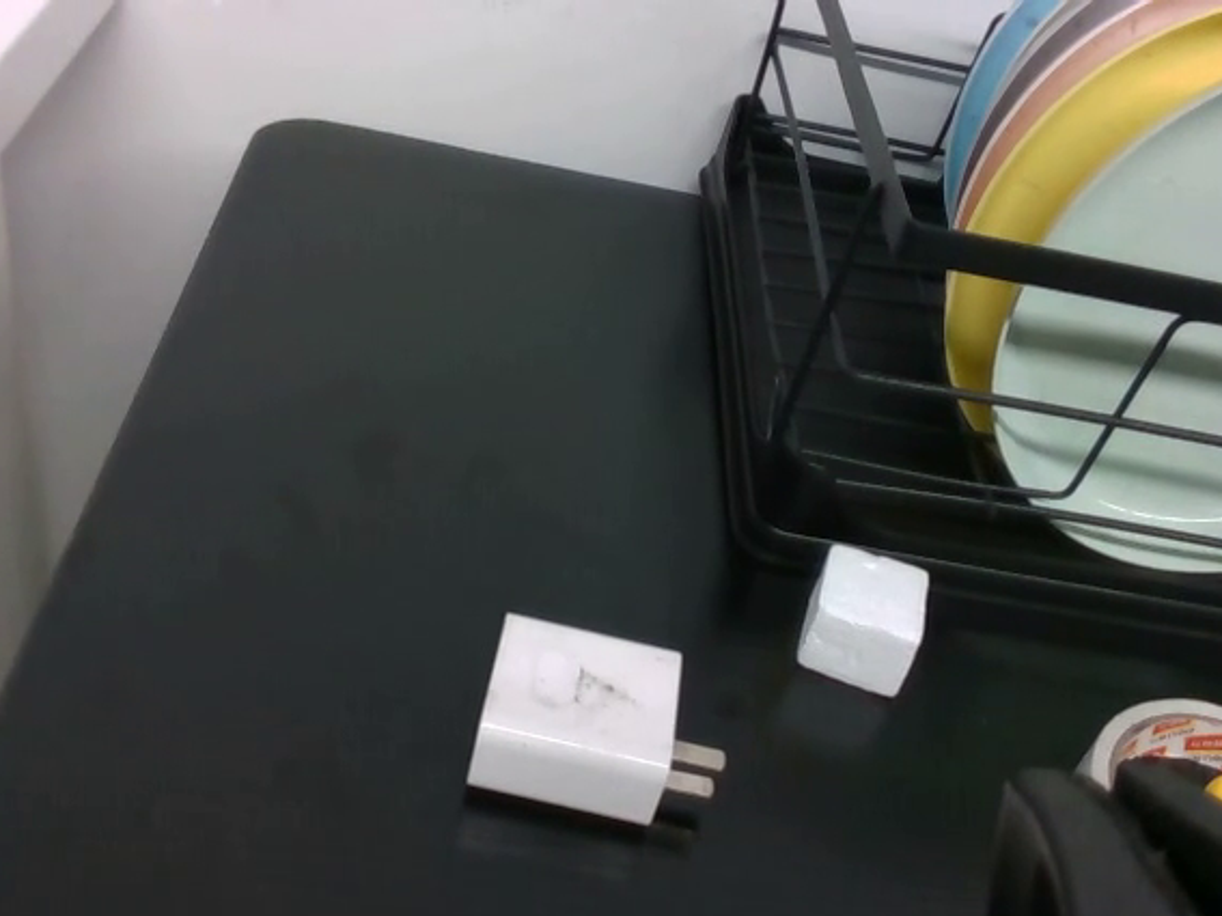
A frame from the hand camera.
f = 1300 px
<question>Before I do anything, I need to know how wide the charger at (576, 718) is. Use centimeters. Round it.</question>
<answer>7 cm, roughly.</answer>
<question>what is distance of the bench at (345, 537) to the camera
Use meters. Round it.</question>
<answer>Roughly 0.44 m.</answer>
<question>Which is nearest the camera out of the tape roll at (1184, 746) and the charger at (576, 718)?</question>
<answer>Looks like the charger.</answer>
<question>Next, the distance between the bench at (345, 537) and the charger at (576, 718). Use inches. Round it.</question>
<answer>About 5 in, straight-line.</answer>
